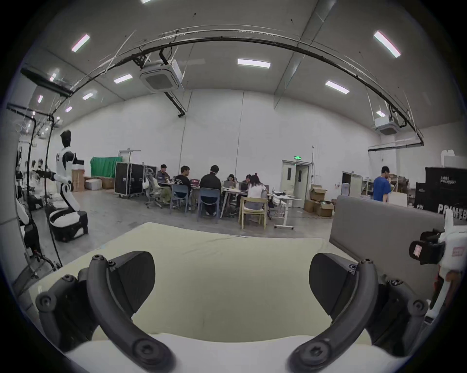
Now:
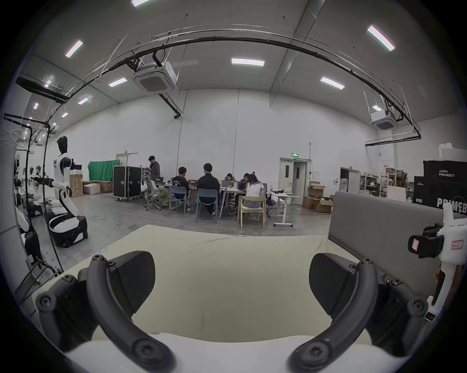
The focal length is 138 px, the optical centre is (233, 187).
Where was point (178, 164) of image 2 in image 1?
[181, 163]
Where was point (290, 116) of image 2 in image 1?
[294, 119]
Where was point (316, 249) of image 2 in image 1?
[317, 251]
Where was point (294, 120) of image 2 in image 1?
[298, 123]
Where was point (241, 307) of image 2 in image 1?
[241, 307]
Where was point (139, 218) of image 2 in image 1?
[140, 215]
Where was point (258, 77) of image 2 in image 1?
[263, 79]
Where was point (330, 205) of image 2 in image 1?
[331, 209]
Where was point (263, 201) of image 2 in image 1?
[264, 202]
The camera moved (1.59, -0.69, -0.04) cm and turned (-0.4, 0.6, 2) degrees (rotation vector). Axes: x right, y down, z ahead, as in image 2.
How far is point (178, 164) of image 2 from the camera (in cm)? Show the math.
Same point in image 1: (181, 163)
Lens distortion: small
Corrected for the turn = (181, 163) rotated by (0.4, -0.6, -2) degrees = (178, 164)
Parallax in x = 178 − 178 = 0 px, too small to triangulate
Estimated depth ≈ 594.6 cm
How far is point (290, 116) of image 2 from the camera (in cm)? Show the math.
Same point in image 1: (294, 119)
Lens distortion: too large to triangulate
Estimated depth ≈ 582.8 cm
